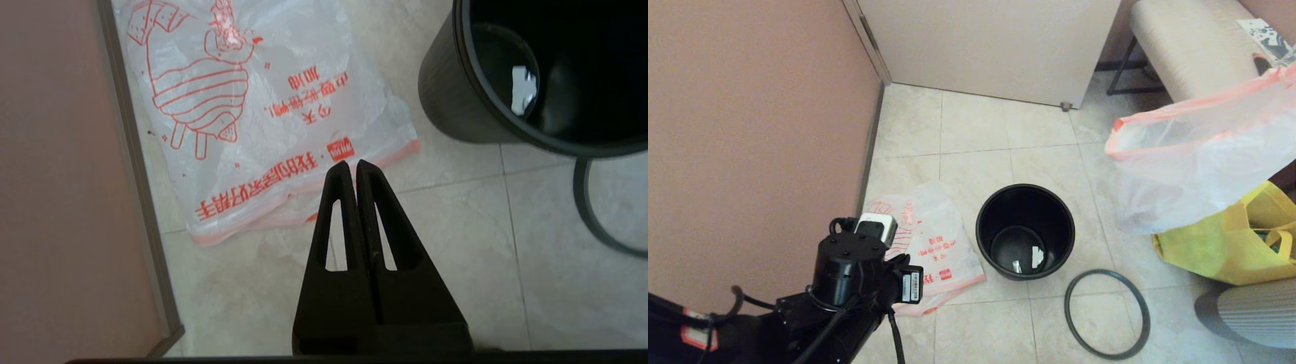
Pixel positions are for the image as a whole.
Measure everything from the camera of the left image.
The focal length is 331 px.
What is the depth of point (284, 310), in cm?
58.0
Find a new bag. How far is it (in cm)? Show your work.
Pixel: (253, 116)
Edge pixels: (152, 134), (363, 53)
Size in pixels = sqrt((363 - 152)**2 + (134 - 53)**2) = 226 px
Physical size ~ 33.5 cm
Depth = focal length * physical size / size in pixels = 331 * 33.5 / 226 = 49.1 cm
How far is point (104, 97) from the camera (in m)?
0.511
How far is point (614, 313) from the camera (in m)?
0.551
